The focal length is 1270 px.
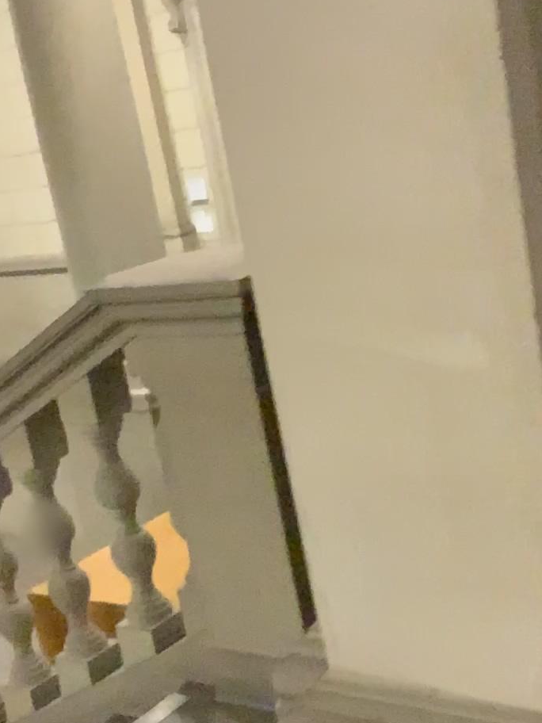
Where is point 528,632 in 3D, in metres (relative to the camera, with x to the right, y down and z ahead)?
(0.43, 0.45, 2.08)

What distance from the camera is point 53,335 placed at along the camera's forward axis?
3127 millimetres

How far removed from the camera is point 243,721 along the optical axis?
2841mm

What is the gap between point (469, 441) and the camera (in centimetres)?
205

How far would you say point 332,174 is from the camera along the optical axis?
206 centimetres

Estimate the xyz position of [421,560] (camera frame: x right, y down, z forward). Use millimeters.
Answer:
(261, 346, 2180)

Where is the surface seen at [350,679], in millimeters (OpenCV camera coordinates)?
(150, 600, 2367)

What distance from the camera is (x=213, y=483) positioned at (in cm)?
283

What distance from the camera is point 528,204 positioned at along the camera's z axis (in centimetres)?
188

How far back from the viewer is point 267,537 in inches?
107

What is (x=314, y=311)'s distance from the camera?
2163 millimetres

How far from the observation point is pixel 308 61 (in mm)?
2034
